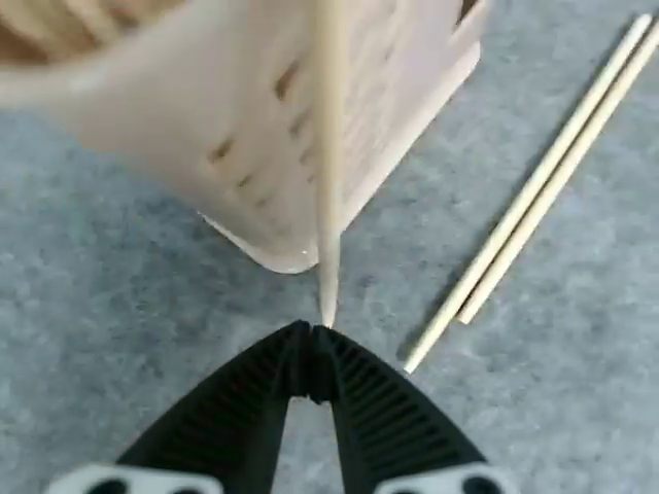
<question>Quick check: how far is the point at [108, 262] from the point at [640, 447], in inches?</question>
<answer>Around 9.0 inches</answer>
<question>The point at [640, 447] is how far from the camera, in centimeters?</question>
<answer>Around 17.9 centimeters</answer>
